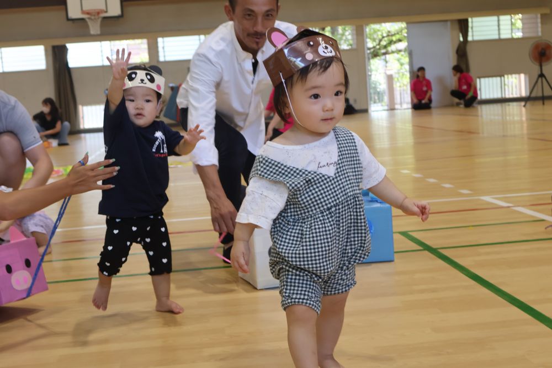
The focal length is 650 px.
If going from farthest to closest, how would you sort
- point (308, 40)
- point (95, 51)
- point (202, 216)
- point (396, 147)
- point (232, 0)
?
point (95, 51) → point (396, 147) → point (202, 216) → point (232, 0) → point (308, 40)

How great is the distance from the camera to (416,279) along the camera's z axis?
2.59 meters

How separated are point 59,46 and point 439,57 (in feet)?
36.4

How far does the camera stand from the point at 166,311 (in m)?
2.47

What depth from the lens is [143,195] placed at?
2.40 metres

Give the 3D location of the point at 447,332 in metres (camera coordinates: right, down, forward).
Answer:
(0.53, 0.46, 2.00)

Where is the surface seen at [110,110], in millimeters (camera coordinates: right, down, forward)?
(-587, -260, 2309)

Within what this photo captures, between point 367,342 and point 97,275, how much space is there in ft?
5.25

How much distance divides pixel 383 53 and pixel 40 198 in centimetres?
2629

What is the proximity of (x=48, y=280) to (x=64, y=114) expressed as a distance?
52.8 feet

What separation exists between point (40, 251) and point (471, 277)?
228 centimetres

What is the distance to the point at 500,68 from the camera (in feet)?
63.7

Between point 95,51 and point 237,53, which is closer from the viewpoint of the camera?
point 237,53

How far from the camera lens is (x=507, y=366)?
1726 millimetres

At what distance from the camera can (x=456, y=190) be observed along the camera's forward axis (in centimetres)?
468

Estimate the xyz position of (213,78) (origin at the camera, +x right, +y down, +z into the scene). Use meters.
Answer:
(-0.28, -0.48, 2.97)

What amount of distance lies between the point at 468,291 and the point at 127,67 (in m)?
1.47

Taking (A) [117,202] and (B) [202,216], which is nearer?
(A) [117,202]

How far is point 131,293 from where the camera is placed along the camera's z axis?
2.77 m

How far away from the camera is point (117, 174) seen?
2391mm

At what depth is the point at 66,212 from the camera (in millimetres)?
5043

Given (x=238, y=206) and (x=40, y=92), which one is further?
(x=40, y=92)

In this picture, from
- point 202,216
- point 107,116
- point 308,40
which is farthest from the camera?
point 202,216
